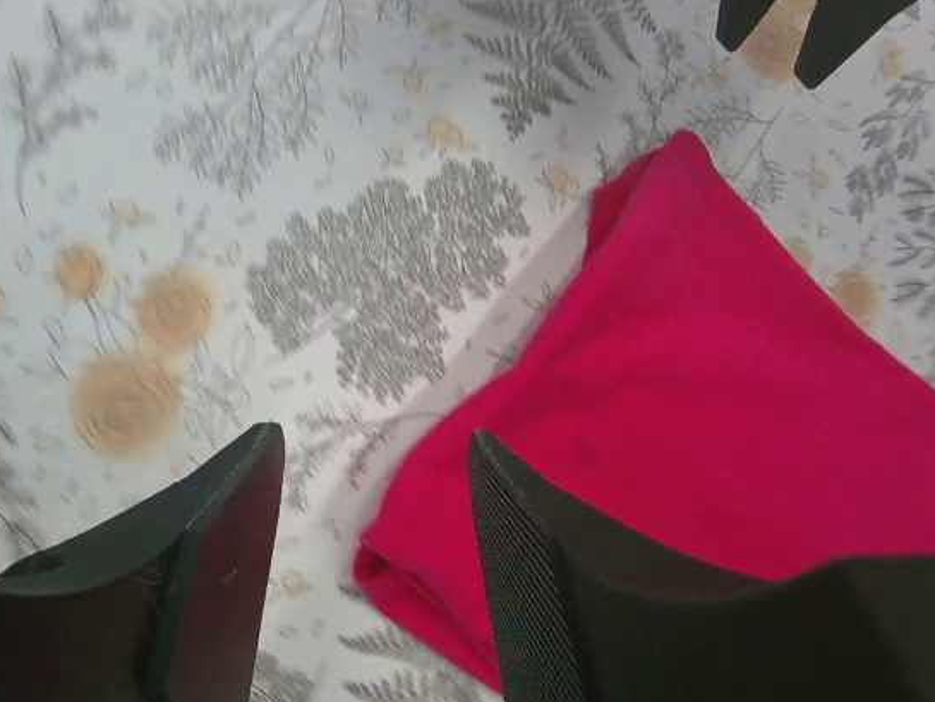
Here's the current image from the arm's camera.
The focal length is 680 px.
Q1. On which side should I place a label so it stays clear of the red cloth located at (x=692, y=392), right or left?
A1. Left.

Q2. Which way should the camera pan to push the floral cloth located at (x=177, y=194) further from the centre of the view, left or right?
A2. Right.

